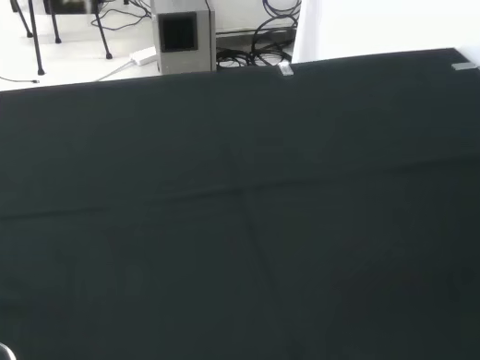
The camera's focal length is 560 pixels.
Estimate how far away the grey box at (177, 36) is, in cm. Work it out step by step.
Actual size ≈ 23.7 cm
Endpoints: (154, 37), (214, 35)
Apparent size = √((214 - 154)² + (37 - 35)²) = 60 px
Distance from the camera = focal length × actual size / apparent size = 560 × 23.7 / 60 = 221.2 cm
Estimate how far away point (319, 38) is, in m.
1.775
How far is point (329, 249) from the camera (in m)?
0.648
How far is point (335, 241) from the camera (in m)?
0.658
